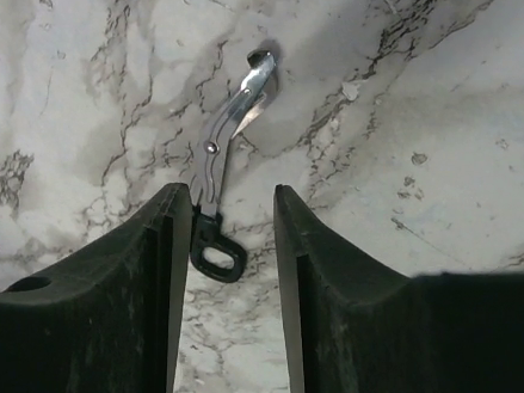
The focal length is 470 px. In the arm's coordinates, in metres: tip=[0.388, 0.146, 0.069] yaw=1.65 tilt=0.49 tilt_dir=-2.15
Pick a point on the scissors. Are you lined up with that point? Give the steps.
Scissors: pixel (257, 91)
Where the gripper would land: (283, 119)
Offset right in the image ≈ -0.010 m
Offset up in the image ≈ 0.011 m
Image right, in the arm's axes = (cos(yaw), sin(yaw)) = (cos(1.65), sin(1.65)) = (-0.079, 0.997)
Image up, in the arm's axes = (-sin(yaw), cos(yaw)) = (-0.997, -0.079)
Move = offset right * image right + offset up * image up = -0.010 * (-0.079, 0.997) + 0.011 * (-0.997, -0.079) = (-0.010, -0.011) m
Goal = tip + move = (0.388, 0.146) + (-0.010, -0.011) = (0.378, 0.135) m
Distance to move = sqrt((-0.010)^2 + (-0.011)^2) = 0.015 m
Lined up (within 0.02 m)? 0.015 < 0.02, so yes
